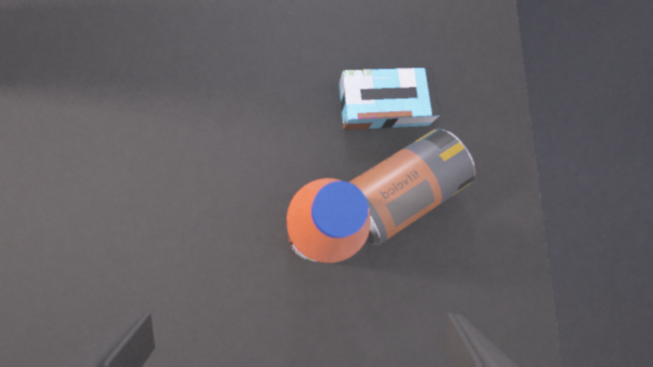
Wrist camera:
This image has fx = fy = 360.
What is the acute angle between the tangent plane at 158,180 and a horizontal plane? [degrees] 0°
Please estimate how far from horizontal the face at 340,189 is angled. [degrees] 0°
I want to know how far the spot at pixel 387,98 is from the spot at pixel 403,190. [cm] 11.0 centimeters
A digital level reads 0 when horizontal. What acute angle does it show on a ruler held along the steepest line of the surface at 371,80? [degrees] 0°
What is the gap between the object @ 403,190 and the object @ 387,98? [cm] 1.8 centimeters
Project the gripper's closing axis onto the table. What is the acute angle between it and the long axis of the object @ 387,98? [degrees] 5°
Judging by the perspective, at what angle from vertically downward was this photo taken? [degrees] 13°
